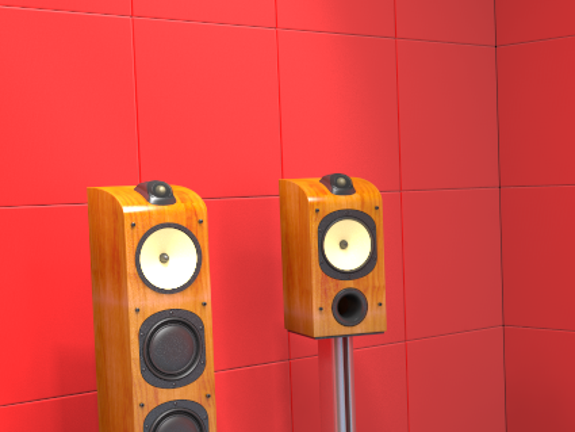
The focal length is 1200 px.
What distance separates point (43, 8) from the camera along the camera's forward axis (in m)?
3.15

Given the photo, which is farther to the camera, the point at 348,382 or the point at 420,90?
the point at 420,90

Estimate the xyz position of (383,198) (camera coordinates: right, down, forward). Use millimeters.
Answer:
(314, -57, 3907)

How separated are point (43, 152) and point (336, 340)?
2.93 feet

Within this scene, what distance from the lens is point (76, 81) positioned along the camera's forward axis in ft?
10.5

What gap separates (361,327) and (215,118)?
31.4 inches

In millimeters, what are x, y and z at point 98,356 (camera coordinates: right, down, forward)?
(-450, 337, 2891)

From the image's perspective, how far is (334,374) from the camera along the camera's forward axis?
312 centimetres

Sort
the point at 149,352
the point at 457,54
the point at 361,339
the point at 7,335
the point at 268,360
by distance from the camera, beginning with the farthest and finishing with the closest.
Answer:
the point at 457,54
the point at 361,339
the point at 268,360
the point at 7,335
the point at 149,352

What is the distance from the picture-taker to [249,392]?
11.7 ft

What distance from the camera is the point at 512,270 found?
424cm

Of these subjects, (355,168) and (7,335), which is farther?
(355,168)

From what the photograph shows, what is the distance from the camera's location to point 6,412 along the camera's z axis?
3070mm

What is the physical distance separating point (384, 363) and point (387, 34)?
3.52 ft

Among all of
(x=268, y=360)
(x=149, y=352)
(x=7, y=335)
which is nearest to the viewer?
(x=149, y=352)

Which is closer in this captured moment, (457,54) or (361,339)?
(361,339)

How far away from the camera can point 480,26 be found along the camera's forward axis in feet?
13.8

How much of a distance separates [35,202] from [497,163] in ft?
5.92

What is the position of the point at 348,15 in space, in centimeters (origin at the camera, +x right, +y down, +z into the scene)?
(19, -63, 381)

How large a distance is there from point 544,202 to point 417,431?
0.90 metres

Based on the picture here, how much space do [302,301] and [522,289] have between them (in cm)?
136

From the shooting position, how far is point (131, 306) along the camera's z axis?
2.71m

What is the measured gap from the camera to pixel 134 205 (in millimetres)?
2727
